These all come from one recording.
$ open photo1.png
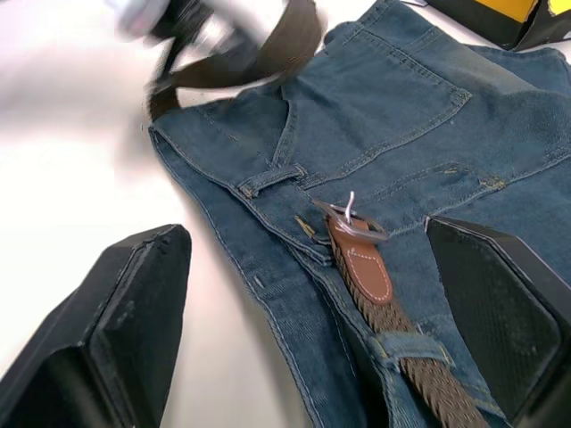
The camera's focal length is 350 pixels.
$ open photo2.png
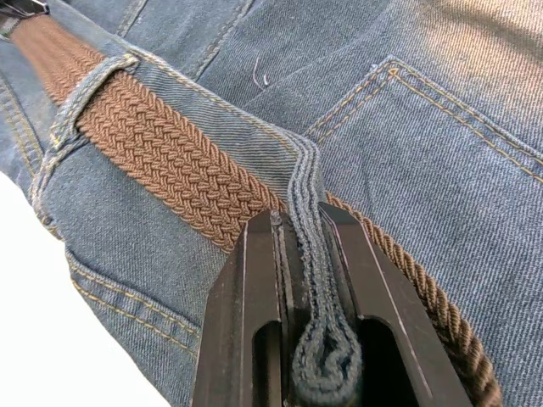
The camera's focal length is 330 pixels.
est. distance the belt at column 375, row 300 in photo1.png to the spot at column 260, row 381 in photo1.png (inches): 2.4
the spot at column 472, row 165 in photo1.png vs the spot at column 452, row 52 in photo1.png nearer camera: spot at column 472, row 165 in photo1.png
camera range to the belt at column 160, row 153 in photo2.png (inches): 4.5
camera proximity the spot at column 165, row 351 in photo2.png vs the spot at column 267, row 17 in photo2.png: spot at column 165, row 351 in photo2.png
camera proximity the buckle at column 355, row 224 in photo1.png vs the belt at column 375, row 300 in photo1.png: belt
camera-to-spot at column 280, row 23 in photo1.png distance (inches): 8.3
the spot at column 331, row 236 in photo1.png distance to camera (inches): 7.2
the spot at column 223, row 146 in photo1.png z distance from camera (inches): 9.9
